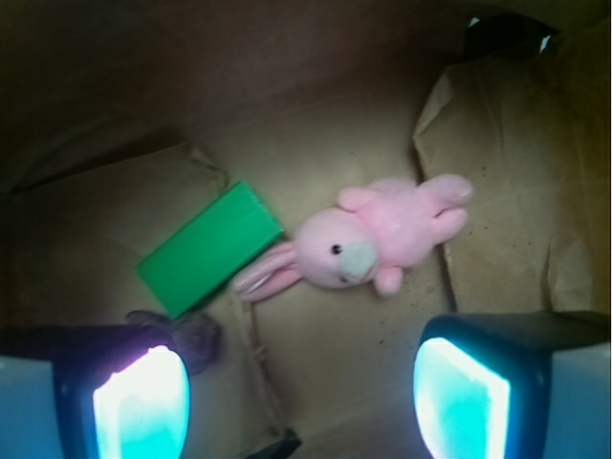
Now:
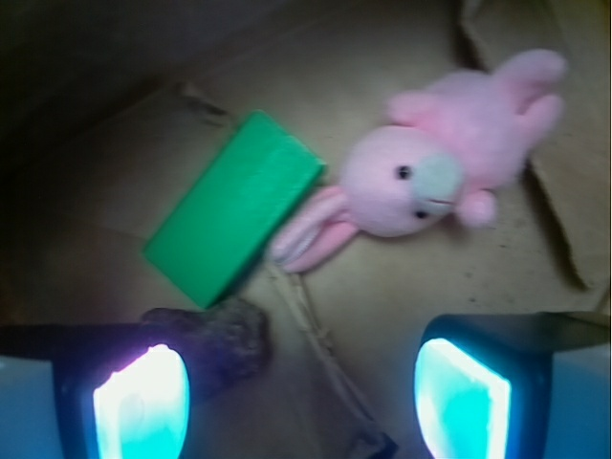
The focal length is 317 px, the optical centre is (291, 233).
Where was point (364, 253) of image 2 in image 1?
[305, 293]
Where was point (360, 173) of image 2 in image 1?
[307, 242]
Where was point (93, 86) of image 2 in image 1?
[118, 128]
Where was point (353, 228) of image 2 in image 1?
[298, 275]
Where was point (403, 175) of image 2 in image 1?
[335, 251]
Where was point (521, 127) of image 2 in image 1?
[432, 228]
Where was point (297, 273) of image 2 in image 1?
[250, 302]
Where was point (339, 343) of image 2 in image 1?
[273, 358]
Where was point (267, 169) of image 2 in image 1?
[240, 226]
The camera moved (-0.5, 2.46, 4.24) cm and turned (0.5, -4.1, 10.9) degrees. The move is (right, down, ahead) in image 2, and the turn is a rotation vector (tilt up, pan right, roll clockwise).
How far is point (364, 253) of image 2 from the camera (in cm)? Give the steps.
In image 1: (305, 293)
Lens distortion: small
With the camera's turn undone = (305, 293) rotated by (-0.5, 4.1, -10.9) degrees = (339, 290)
Parallax in y = 290 - 253 = 37 px
Pixels from centre = 290 - 233 = 57 px
Depth = (focal length * move down - pixels from centre * move ahead) / parallax = (317 * 2.46 - 57 * 4.24) / 37 = (779.82 - 241.68) / 37 = 538.14 / 37 = 14.5 cm
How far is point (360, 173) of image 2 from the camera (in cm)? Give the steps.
In image 1: (307, 242)
Lens distortion: small
With the camera's turn undone = (307, 242) rotated by (-0.5, 4.1, -10.9) degrees = (331, 239)
Parallax in y = 239 - 173 = 66 px
Pixels from centre = 239 - 233 = 6 px
Depth = (focal length * move down - pixels from centre * move ahead) / parallax = (317 * 2.46 - 6 * 4.24) / 66 = (779.82 - 25.44) / 66 = 754.38 / 66 = 11.4 cm
